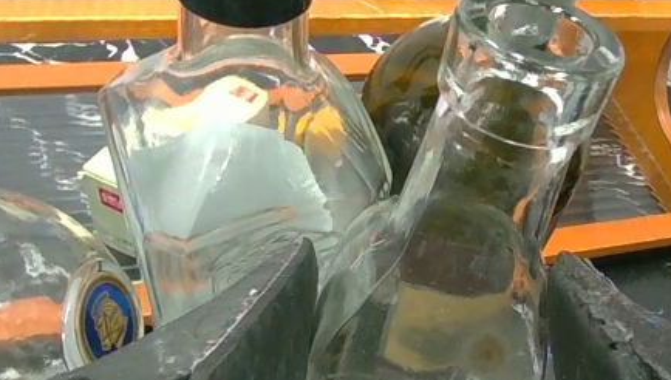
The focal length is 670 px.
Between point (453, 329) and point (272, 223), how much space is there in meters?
0.056

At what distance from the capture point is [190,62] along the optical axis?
15.5 centimetres

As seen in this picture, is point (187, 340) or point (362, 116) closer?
point (187, 340)

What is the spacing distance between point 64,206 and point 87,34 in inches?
6.45

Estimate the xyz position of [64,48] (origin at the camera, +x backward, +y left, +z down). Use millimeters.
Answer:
(-483, 180, -96)

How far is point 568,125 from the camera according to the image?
0.345ft

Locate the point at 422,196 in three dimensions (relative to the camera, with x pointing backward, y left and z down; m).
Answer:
(-0.125, -0.017, 0.001)

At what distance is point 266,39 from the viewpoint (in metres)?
0.146

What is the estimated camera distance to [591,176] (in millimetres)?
439

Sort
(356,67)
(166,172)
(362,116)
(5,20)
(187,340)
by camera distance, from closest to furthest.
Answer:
(187,340) < (166,172) < (362,116) < (5,20) < (356,67)

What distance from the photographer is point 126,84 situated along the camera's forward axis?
0.568 ft

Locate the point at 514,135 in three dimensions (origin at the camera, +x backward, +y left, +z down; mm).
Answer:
(-107, -30, -9)

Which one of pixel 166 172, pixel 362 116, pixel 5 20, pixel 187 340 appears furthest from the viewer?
pixel 5 20

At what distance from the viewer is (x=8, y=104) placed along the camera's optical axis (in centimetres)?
43.1

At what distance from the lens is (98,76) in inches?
17.51

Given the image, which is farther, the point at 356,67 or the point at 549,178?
the point at 356,67

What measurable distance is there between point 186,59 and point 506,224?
0.082 metres

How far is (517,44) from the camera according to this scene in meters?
0.104

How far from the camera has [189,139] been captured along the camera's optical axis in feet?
0.520

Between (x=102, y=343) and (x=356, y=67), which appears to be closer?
(x=102, y=343)

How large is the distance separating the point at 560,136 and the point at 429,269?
0.122 ft

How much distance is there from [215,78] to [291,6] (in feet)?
0.079
